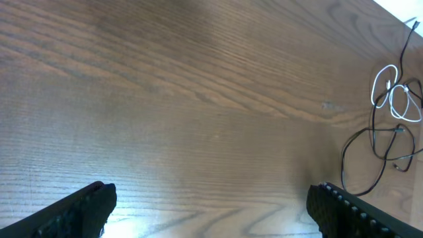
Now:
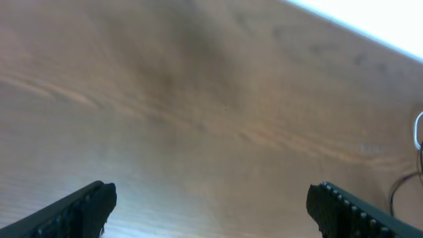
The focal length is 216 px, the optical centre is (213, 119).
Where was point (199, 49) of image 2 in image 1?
out of view
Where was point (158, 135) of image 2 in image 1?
[94, 101]
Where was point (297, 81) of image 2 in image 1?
[265, 32]
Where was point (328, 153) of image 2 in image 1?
[292, 113]
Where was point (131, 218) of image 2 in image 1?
hidden
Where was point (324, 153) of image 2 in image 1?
[287, 114]
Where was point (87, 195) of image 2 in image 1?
on the gripper
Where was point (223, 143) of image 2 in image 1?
[178, 108]
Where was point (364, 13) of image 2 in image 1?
out of view
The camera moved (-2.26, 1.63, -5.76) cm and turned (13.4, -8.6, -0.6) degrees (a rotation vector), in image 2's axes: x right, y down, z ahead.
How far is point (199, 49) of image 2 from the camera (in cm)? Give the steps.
In image 1: out of view, so can't triangulate
Estimated depth ≈ 40.7 cm
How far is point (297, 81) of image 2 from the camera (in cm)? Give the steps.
In image 1: (265, 32)
Lens distortion: small
Without the rotation = (265, 32) rotated by (-13.4, 8.6, 0.6) degrees = (297, 85)
Disparity in y = 85 - 81 = 4 px, too small to triangulate
Estimated depth ≈ 46.9 cm
